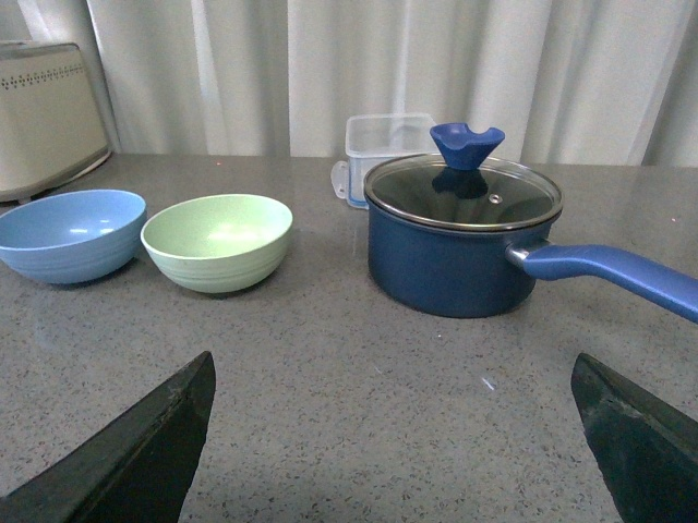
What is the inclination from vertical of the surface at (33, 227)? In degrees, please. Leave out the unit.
32
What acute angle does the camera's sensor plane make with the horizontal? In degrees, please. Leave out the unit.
60
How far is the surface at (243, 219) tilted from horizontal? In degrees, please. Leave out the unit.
66
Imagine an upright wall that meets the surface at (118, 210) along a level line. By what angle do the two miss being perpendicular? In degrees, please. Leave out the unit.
61
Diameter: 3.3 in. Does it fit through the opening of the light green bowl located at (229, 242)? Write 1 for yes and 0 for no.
1
